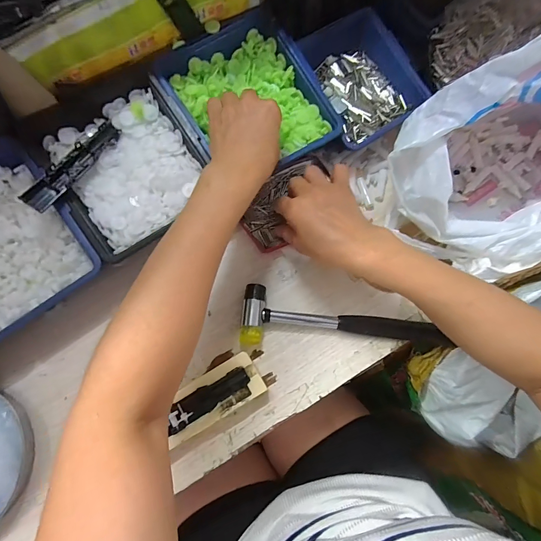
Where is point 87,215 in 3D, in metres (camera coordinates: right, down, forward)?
(-0.183, -0.054, 0.329)

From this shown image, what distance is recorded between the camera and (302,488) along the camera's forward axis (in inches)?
15.60

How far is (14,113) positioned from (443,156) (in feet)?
1.363

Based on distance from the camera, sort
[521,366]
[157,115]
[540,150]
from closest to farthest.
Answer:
[521,366]
[157,115]
[540,150]

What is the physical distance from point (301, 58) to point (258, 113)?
0.438 feet

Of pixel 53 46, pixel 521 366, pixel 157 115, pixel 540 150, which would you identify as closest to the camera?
pixel 521 366

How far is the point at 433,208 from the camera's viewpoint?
13.29 inches

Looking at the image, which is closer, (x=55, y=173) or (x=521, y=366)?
(x=521, y=366)

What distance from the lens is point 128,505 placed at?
0.160m

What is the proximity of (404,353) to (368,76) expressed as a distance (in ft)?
1.100

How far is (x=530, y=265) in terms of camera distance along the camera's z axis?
0.327 metres

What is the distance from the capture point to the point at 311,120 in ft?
1.212

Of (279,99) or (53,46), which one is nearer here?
(53,46)

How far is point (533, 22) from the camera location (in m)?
0.375

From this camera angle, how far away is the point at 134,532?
154 mm

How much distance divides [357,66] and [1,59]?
14.53 inches

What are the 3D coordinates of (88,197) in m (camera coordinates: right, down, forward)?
(-0.186, -0.075, 0.337)

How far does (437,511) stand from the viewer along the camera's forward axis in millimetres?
355

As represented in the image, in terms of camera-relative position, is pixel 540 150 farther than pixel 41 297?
Yes

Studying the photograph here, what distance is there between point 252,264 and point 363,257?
0.447 ft

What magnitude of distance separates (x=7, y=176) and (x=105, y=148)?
0.101 m

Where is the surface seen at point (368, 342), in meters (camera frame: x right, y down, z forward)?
(0.106, 0.078, 0.357)

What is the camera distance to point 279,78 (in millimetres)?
376
